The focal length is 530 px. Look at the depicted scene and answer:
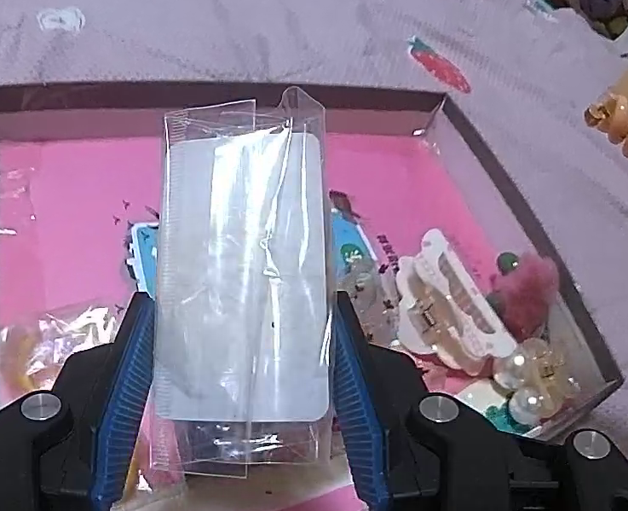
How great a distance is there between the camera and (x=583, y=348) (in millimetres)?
270

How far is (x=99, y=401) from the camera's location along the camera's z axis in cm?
8.0

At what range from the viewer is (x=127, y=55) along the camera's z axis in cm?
30.4

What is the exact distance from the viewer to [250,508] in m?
0.189

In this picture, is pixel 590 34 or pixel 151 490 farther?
pixel 590 34

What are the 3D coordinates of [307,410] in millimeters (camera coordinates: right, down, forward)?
(-1, 33, 109)

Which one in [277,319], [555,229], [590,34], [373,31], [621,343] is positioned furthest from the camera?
[590,34]

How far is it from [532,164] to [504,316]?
164 mm

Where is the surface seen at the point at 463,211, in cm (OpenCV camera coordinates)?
(10.0, -2.7, 33.8)

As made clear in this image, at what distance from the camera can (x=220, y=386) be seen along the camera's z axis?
11.0 centimetres

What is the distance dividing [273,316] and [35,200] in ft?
0.591

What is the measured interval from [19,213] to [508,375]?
0.839ft

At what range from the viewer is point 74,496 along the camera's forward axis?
0.062 m

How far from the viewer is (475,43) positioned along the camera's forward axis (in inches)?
19.07

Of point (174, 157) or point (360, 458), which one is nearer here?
point (360, 458)

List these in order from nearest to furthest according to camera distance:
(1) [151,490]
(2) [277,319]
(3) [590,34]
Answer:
1. (2) [277,319]
2. (1) [151,490]
3. (3) [590,34]

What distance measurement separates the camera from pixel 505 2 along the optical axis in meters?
0.603

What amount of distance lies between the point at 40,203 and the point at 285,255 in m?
0.174

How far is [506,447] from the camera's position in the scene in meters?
0.074

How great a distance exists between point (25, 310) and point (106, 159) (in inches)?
3.90

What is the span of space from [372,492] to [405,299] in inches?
7.46

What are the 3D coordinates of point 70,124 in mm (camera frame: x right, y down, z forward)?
(-130, -69, 253)

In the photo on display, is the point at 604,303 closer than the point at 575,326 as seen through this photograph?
No
